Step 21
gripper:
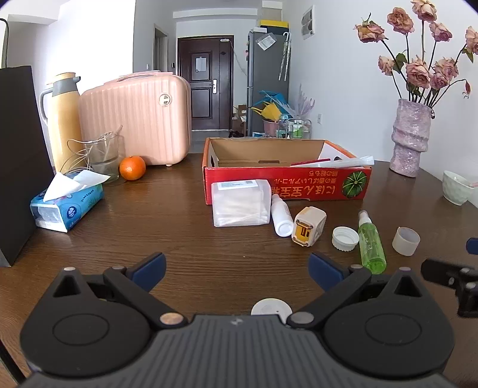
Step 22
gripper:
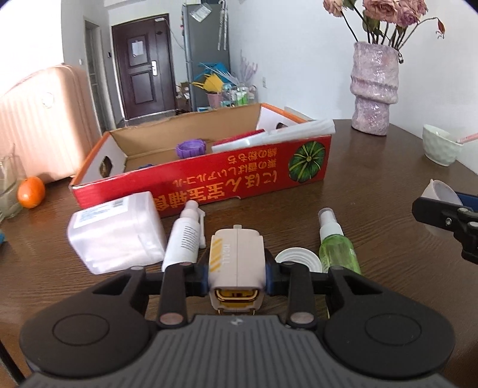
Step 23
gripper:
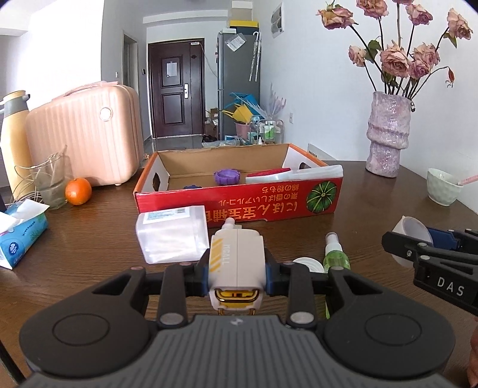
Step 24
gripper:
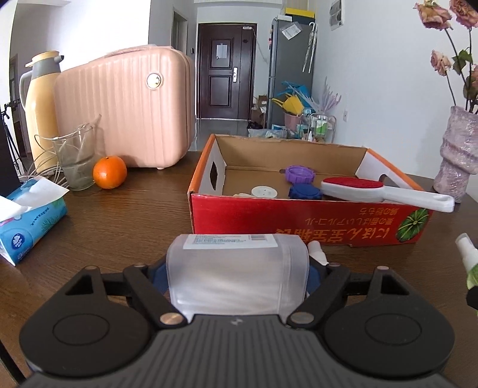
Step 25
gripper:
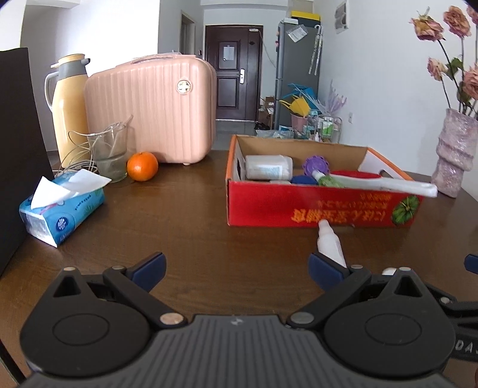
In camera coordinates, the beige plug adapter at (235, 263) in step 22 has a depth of 11.6 centimeters.
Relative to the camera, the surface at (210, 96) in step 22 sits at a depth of 245.4 centimeters.
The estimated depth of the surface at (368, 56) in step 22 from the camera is 37.8 centimeters.
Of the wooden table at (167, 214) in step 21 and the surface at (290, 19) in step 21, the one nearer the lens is the wooden table at (167, 214) in step 21.
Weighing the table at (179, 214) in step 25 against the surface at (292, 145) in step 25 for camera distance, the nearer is the table at (179, 214) in step 25.
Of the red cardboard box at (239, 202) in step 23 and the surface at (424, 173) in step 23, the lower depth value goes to the red cardboard box at (239, 202) in step 23.
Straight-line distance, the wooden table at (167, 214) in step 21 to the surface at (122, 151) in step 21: 28.1 centimeters.
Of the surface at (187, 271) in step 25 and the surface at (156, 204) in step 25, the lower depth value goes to the surface at (187, 271) in step 25.
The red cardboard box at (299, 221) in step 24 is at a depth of 22.2 centimeters.
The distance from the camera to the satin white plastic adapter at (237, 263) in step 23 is 11.6 centimeters.
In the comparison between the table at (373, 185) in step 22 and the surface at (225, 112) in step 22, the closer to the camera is the table at (373, 185) in step 22.
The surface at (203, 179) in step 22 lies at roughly 24.1 centimeters from the camera.
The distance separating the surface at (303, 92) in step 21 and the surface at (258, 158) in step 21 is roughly 201.9 centimeters.
